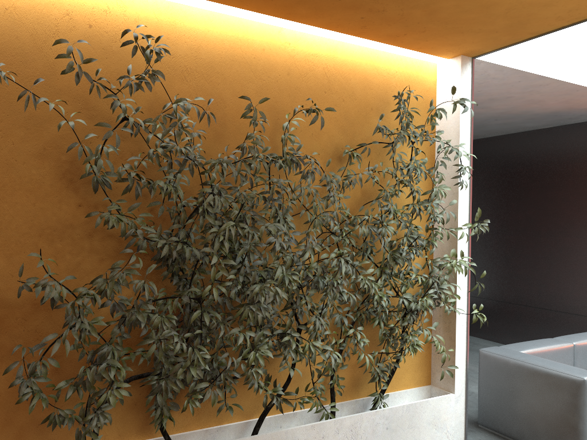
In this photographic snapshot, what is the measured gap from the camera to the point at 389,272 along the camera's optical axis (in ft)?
11.7

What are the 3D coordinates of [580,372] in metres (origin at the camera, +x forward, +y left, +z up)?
(3.62, -2.04, -1.08)

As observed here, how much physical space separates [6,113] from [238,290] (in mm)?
1506

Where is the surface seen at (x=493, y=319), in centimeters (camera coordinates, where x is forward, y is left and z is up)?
(740, -292, -146)

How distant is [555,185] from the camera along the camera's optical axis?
659 centimetres

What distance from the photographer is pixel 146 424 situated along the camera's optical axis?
298 centimetres

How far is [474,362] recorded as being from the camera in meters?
6.25

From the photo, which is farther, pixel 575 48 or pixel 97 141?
pixel 575 48

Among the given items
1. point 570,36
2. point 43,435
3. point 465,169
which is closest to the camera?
point 43,435

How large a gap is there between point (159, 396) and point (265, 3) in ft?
7.77

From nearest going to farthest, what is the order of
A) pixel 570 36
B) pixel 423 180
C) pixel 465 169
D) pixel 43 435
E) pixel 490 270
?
pixel 43 435 → pixel 465 169 → pixel 423 180 → pixel 570 36 → pixel 490 270

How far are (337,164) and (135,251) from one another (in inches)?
60.2

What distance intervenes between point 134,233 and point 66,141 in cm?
62

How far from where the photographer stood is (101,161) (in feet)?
8.80

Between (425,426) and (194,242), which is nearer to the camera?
(194,242)

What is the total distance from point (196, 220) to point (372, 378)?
163 centimetres

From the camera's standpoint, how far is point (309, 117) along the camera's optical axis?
3.52m

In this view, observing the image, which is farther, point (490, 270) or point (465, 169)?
point (490, 270)

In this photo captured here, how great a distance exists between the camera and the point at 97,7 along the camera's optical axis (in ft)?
9.29

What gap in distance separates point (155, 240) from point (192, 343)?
28.0 inches

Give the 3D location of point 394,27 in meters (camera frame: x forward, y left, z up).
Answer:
(3.38, -0.67, 1.28)

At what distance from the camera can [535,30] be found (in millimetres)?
3382

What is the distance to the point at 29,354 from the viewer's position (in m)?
2.68
